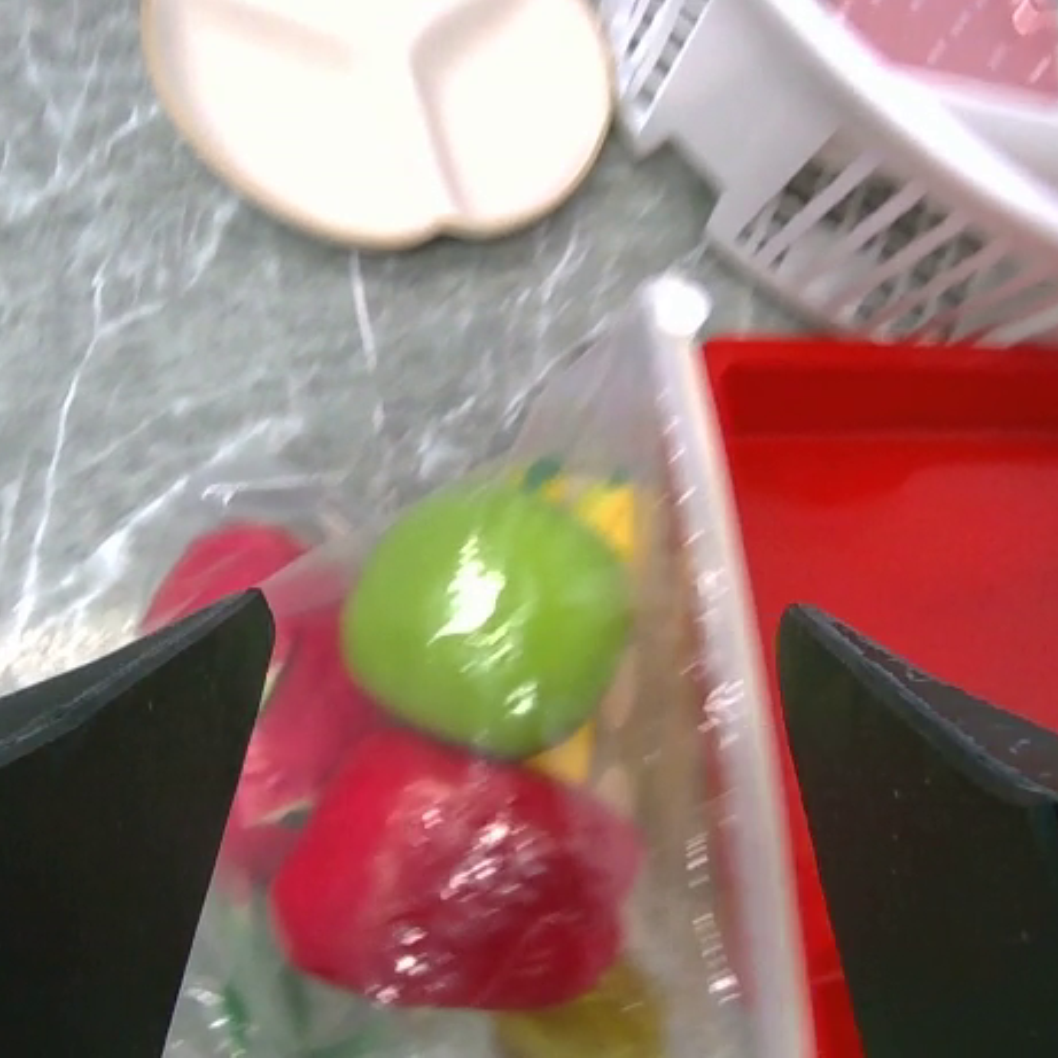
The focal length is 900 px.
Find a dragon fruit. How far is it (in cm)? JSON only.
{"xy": [432, 875], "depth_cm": 22.4}
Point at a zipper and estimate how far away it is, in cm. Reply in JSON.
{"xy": [710, 648], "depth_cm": 24.8}
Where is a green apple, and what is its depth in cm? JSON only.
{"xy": [485, 616], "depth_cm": 23.8}
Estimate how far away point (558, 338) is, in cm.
43.6
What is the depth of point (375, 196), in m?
0.400
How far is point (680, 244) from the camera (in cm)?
47.2
